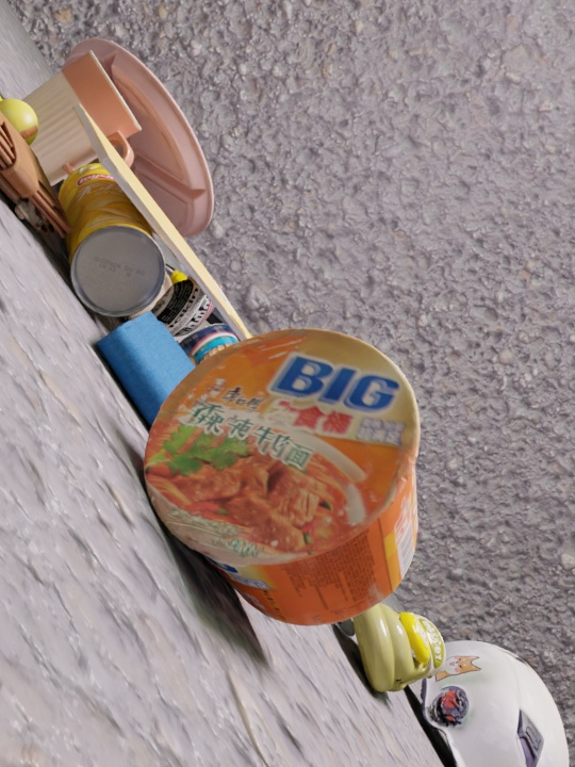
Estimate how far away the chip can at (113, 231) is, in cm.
79.0
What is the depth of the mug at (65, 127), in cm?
90.3
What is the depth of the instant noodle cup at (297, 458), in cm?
55.7
